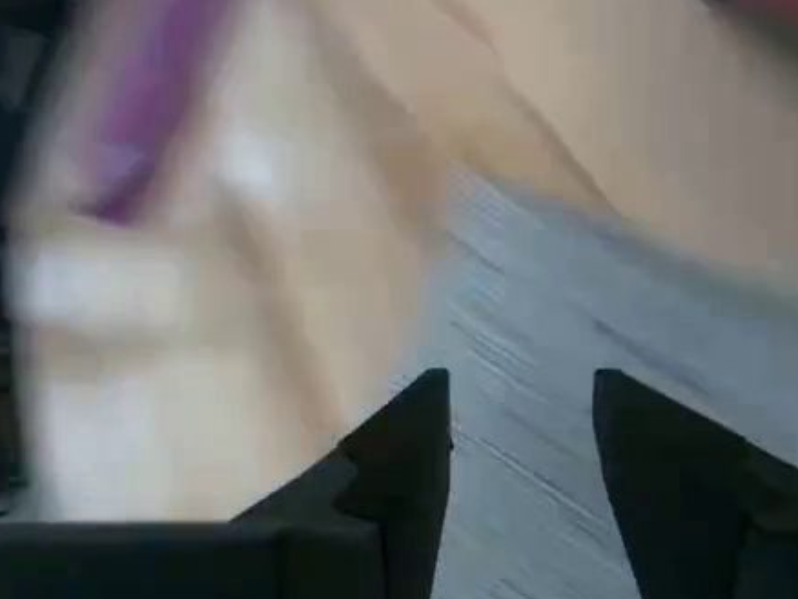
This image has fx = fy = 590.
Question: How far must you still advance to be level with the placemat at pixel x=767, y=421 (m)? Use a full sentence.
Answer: The placemat at pixel x=767, y=421 lies ahead of the gripper tips, along the gripper axis, by 0.023 m.

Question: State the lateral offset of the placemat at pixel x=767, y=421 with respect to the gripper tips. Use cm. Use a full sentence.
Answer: The left-right offset of the placemat at pixel x=767, y=421 with respect to the end effector is 5.9 cm to the right.

